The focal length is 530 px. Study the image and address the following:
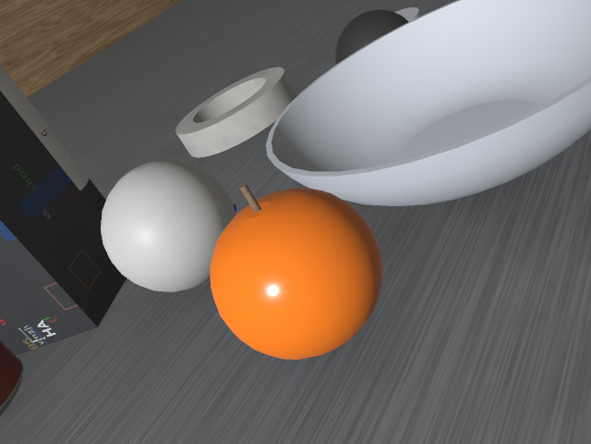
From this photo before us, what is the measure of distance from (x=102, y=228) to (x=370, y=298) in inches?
5.57

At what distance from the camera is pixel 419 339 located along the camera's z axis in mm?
176

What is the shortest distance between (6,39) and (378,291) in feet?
12.196

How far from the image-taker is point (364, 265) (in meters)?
0.169

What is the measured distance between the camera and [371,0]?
2.172 feet

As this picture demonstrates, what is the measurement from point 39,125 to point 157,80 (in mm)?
667

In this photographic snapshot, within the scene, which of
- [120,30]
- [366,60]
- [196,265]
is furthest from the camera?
[120,30]

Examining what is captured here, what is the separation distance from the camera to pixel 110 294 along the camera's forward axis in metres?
0.311

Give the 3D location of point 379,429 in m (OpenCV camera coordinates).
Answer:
(0.025, 0.060, 0.155)

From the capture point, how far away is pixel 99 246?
1.037ft

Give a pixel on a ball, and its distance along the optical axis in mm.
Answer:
(165,224), 237 mm

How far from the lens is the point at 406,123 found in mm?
302

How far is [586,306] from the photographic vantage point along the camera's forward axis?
0.155 m

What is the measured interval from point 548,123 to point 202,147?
329 millimetres

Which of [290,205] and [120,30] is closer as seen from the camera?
[290,205]

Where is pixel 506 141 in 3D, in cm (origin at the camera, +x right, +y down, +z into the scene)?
(6.7, -2.5, 16.9)

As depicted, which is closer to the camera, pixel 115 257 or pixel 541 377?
pixel 541 377

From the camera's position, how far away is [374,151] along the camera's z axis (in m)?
0.291
